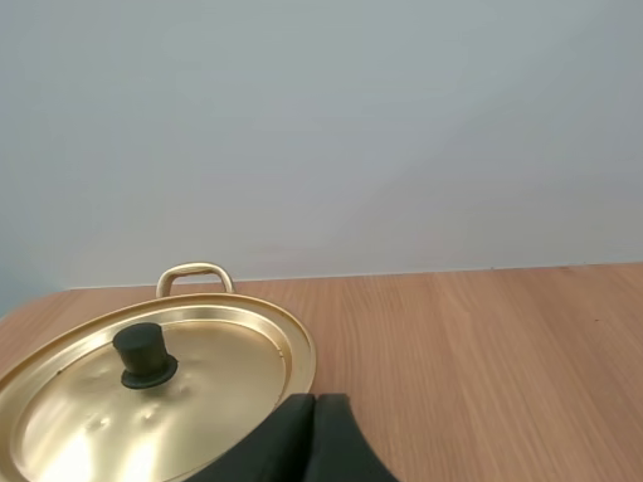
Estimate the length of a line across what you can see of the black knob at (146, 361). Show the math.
Actual size ≈ 3.2 cm
Edges: (137, 323), (152, 385)
Size in pixels = √((152 - 137)² + (385 - 323)²) = 64 px
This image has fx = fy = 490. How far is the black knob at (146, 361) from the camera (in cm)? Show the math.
Distance = focal length × actual size / size in pixels = 490 × 3.2 / 64 = 24.5 cm
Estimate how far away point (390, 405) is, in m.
0.332
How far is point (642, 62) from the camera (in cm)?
40.7
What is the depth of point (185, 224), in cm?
47.3
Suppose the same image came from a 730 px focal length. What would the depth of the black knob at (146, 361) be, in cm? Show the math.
Distance = focal length × actual size / size in pixels = 730 × 3.2 / 64 = 36.5 cm
